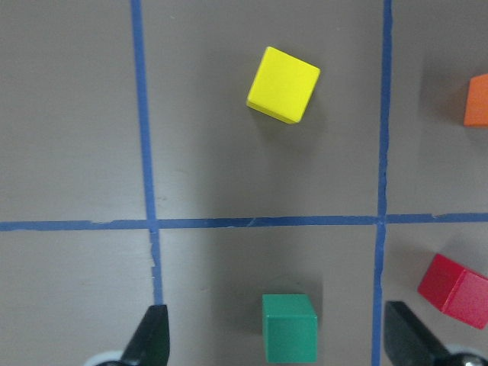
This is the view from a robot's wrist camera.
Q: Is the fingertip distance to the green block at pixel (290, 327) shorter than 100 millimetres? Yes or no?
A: no
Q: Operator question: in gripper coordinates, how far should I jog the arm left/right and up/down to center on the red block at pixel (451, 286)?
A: right 188 millimetres, down 63 millimetres
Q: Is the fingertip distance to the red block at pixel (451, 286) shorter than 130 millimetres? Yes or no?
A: no
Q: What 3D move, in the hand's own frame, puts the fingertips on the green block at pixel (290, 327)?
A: right 29 millimetres, down 98 millimetres, forward 167 millimetres
